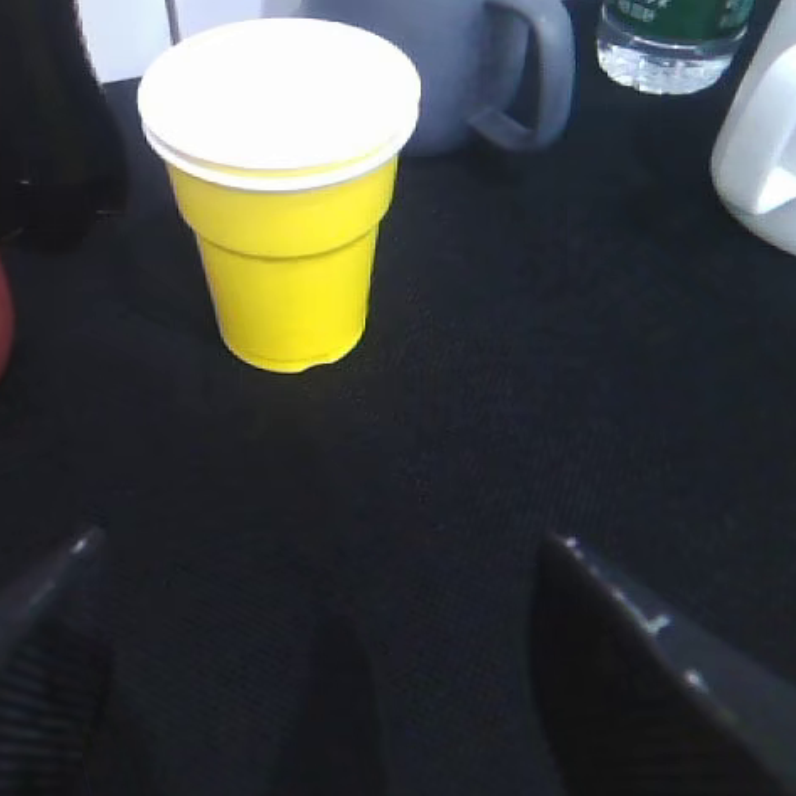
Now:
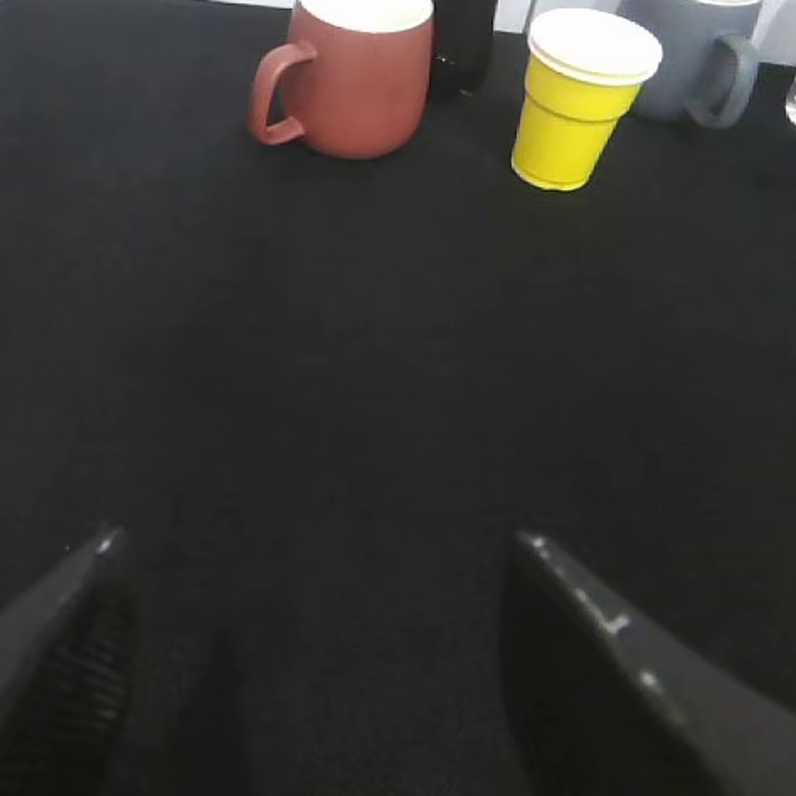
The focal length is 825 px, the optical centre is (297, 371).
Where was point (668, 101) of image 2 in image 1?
[439, 123]
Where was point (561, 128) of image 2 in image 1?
[285, 277]
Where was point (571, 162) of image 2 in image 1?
[326, 320]
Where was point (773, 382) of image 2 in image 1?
out of view
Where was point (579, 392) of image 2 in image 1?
out of view
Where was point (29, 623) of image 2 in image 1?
on the gripper
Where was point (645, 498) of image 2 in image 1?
out of view
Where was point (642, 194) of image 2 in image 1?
[470, 324]
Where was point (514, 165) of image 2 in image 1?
[231, 347]
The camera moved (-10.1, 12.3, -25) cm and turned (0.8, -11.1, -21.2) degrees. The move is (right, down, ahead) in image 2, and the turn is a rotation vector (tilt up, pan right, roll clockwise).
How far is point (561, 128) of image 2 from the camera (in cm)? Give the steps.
Match in image 1: (285, 277)
Lens distortion: small
Without the rotation = (285, 277) rotated by (-0.8, 11.1, 21.2) degrees = (476, 318)
Parallax in y = 318 − 128 = 190 px
Pixels from centre = 318 − 371 = -53 px
Depth = (focal length × move down − pixels from centre × move ahead) ÷ parallax = (825 × 12.3 − (-53) × (-25)) ÷ 190 = (10147.5 − 1325) ÷ 190 = 8822.5 ÷ 190 = 46.4 cm
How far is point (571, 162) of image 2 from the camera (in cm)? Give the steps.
Match in image 1: (326, 320)
Lens distortion: small
Without the rotation = (326, 320) rotated by (-0.8, 11.1, 21.2) degrees = (500, 374)
Parallax in y = 374 − 162 = 212 px
Pixels from centre = 374 − 371 = 3 px
Depth = (focal length × move down − pixels from centre × move ahead) ÷ parallax = (825 × 12.3 − 3 × (-25)) ÷ 212 = (10147.5 − (-75)) ÷ 212 = 10222.5 ÷ 212 = 48.2 cm
